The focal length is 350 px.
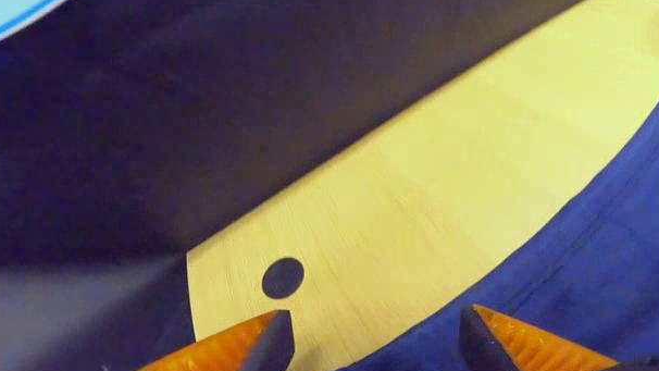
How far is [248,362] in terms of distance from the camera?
10.7 centimetres

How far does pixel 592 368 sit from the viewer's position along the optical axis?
7.3 cm

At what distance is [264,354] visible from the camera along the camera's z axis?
0.116 metres

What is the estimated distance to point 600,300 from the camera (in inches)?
6.91
